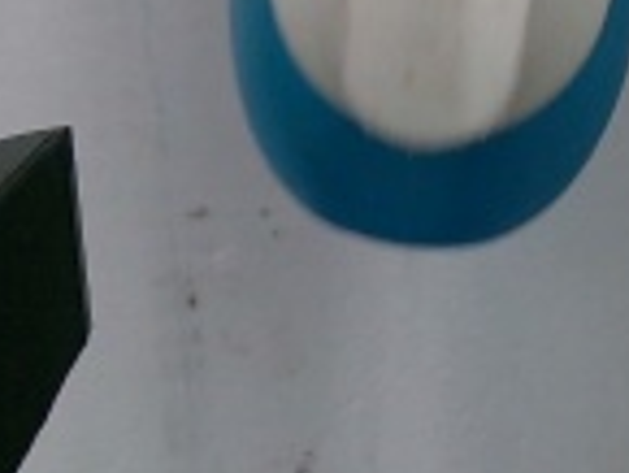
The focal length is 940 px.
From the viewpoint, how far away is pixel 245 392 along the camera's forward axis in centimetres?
34.6

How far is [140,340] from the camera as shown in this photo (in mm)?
347

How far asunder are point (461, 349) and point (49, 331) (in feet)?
0.818

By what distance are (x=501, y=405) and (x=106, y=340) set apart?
0.471 ft

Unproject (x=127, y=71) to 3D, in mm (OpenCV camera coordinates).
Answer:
(-65, -58, 330)

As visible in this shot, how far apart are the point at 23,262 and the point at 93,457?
280 mm

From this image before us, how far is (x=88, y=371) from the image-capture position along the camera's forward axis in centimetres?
35.1

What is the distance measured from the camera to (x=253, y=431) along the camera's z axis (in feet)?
1.142

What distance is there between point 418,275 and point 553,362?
5.6cm

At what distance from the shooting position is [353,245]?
332mm

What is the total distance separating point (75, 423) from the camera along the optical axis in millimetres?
355

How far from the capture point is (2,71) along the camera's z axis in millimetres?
335

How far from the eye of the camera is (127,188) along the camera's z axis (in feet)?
1.107

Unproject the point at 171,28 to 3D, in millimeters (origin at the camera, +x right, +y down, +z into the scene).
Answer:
(-50, -73, 326)

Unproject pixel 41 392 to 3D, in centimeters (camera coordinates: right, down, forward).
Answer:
(-2.7, 1.6, 9.8)

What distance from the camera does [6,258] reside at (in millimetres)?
89

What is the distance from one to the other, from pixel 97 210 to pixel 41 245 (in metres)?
0.249
